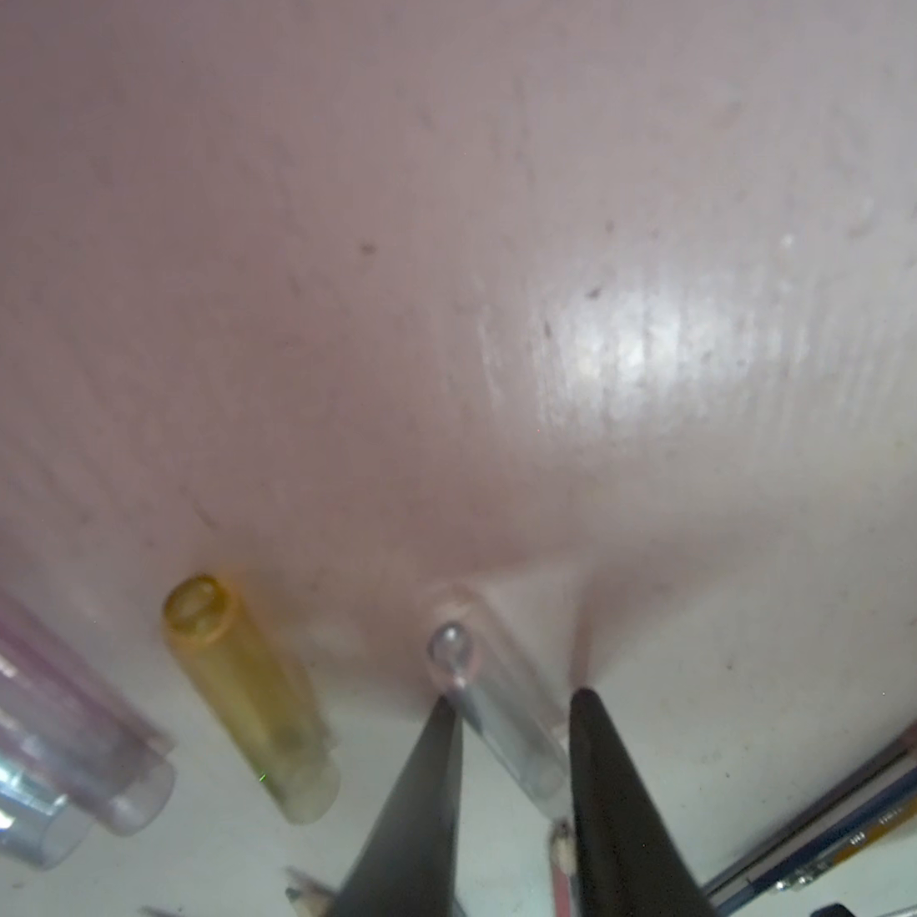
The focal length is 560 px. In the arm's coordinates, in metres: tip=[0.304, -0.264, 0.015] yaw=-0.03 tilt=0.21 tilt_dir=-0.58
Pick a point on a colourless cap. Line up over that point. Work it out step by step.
Colourless cap: at (509, 735)
Where the gripper would land: (513, 705)
Offset right in the picture ≈ -0.001 m
Offset up in the picture ≈ -0.008 m
Picture right, in the arm's axes = (cos(yaw), sin(yaw)) = (cos(-0.03), sin(-0.03)) = (1.000, -0.030)
Picture up, in the arm's axes = (-sin(yaw), cos(yaw)) = (0.030, 1.000)
Move = offset right × picture right + offset up × picture up = -0.001 × (1.000, -0.030) + (-0.008) × (0.030, 1.000) = (-0.001, -0.008) m
Target = tip + move = (0.304, -0.264) + (-0.001, -0.008) = (0.303, -0.272) m
Length of the move = √((-0.001)² + (-0.008)²) = 0.008 m
Lined up to begin with (within 0.02 m)? 0.008 < 0.02, so yes
